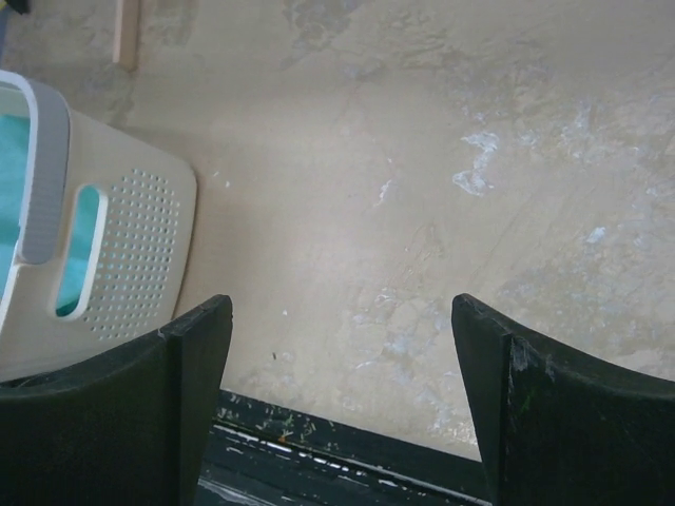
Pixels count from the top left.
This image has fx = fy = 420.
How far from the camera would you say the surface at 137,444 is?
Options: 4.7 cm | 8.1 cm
8.1 cm

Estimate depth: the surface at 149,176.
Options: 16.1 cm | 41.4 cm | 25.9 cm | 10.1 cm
41.4 cm

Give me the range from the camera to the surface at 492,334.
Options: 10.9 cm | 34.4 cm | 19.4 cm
10.9 cm

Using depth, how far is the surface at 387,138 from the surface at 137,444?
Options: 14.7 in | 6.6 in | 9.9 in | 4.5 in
14.7 in

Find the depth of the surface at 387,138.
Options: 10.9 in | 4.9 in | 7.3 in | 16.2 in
16.2 in

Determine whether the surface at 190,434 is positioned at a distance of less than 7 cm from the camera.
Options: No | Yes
No

